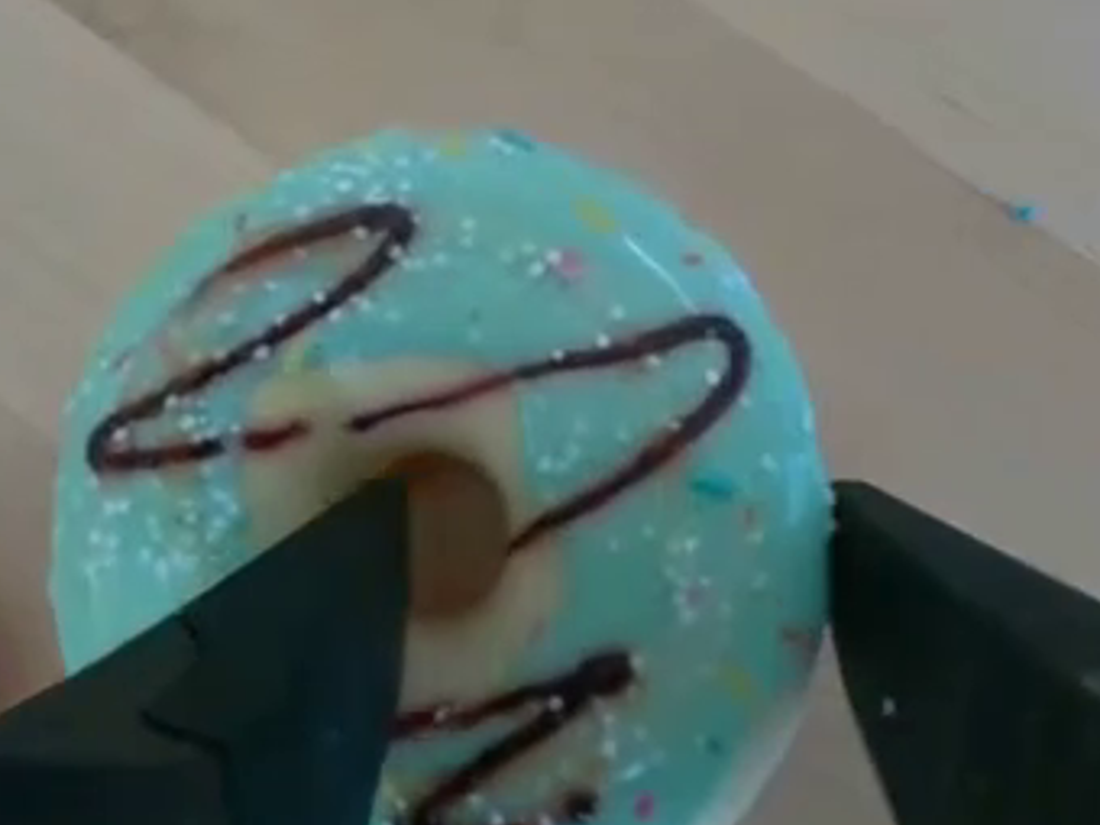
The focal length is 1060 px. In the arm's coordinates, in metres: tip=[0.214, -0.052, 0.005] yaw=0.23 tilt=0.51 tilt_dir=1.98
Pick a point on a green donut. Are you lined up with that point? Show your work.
Green donut: at (444, 558)
Where the gripper would land: (637, 543)
Offset right in the image ~ -0.018 m
Offset up in the image ~ -0.001 m
Image right, in the arm's axes = (cos(yaw), sin(yaw)) = (cos(0.23), sin(0.23)) = (0.974, 0.228)
Image up, in the arm's axes = (-sin(yaw), cos(yaw)) = (-0.228, 0.974)
Move = offset right * image right + offset up * image up = -0.018 * (0.974, 0.228) + (-0.001) * (-0.228, 0.974) = (-0.017, -0.005) m
Goal = tip + move = (0.214, -0.052) + (-0.017, -0.005) = (0.197, -0.057) m
Length of the move = sqrt((-0.017)**2 + (-0.005)**2) = 0.018 m
Lined up (within 0.02 m)? 0.018 < 0.02, so yes
